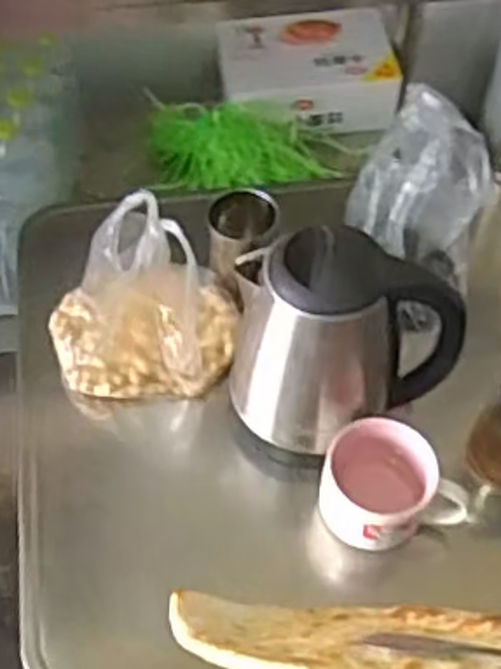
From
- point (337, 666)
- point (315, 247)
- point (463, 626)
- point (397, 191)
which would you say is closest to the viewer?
point (337, 666)

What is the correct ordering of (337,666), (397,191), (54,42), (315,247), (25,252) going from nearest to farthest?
(337,666), (315,247), (397,191), (25,252), (54,42)

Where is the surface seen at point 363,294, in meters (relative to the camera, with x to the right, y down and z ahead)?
(0.092, -0.032, 0.819)

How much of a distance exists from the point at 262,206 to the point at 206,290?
0.105 metres

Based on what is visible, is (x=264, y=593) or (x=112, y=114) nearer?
(x=264, y=593)

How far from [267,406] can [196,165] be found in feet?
2.212

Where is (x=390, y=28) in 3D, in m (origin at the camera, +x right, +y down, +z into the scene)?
(0.216, -0.479, 1.599)

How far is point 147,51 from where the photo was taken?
1.638 m

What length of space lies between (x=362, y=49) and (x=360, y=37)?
1.9 cm

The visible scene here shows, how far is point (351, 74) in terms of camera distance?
162.1 cm

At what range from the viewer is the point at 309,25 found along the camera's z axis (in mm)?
1623

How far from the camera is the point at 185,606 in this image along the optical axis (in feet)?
2.015

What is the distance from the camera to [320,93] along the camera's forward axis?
1644 mm

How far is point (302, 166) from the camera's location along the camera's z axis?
160.5 cm

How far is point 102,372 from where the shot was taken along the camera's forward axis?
993mm

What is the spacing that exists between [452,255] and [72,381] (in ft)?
1.404

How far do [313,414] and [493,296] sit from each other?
0.497m

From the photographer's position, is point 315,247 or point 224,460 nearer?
point 315,247

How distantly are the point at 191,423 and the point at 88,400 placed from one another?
11.1cm

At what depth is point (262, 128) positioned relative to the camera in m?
1.506

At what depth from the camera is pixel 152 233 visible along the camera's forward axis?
34.37 inches

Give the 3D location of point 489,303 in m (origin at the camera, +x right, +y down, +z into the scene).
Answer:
(0.314, -0.040, 1.343)

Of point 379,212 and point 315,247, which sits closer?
point 315,247
